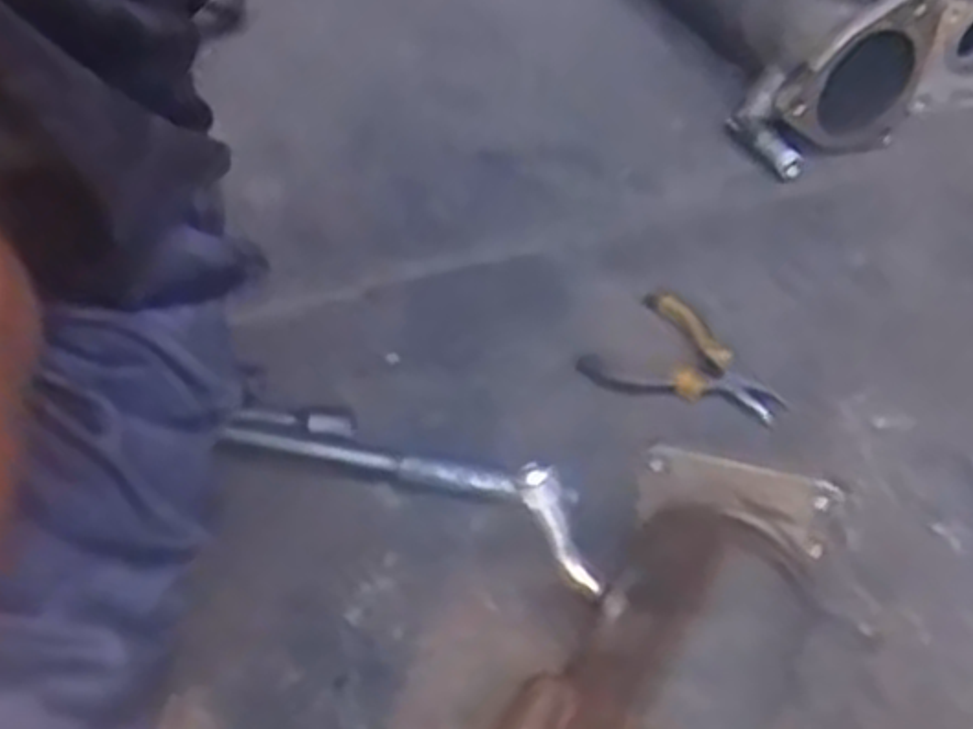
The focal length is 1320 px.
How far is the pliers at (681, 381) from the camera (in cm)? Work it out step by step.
Edges: (647, 293), (773, 424)
Real size across the view ≈ 10.6 cm
Size in pixels = √((773 - 647)² + (424 - 293)²) = 182 px
Depth = focal length · real size / size in pixels = 1320 · 10.6 / 182 = 76.9 cm
